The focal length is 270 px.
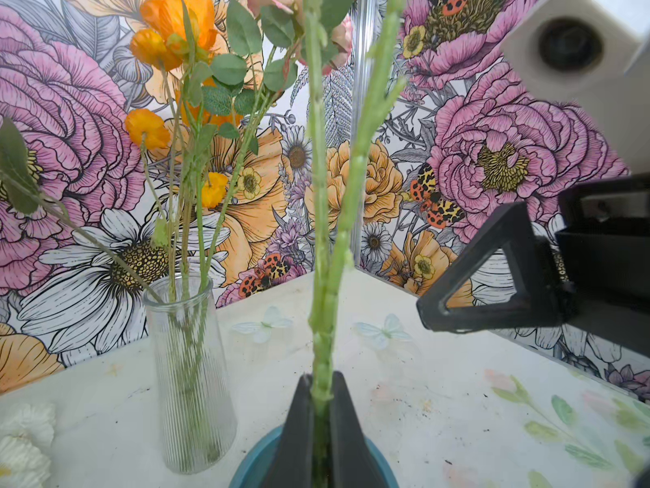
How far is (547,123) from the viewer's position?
499 millimetres

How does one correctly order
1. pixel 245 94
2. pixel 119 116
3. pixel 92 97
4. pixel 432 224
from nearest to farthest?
1. pixel 245 94
2. pixel 92 97
3. pixel 119 116
4. pixel 432 224

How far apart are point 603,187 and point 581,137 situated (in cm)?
48.9

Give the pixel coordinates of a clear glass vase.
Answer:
(190, 371)

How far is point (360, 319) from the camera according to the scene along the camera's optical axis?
59.1cm

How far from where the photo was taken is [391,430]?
0.371 meters

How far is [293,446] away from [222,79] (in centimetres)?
33.2

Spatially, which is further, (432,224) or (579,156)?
(432,224)

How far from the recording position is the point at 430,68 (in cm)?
62.3

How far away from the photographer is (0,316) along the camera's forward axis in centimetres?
39.8

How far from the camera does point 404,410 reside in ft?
1.307

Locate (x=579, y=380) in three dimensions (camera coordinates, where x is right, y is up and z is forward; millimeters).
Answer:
(416, -208, 460)

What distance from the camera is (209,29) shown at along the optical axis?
0.288 m

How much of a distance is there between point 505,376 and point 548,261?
0.408m

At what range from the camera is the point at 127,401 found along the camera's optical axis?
1.294 ft

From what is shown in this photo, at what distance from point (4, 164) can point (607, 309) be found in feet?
1.316

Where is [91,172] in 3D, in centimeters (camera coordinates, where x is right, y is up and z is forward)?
(-37.1, 10.6, 42.5)

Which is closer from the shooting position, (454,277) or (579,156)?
(454,277)
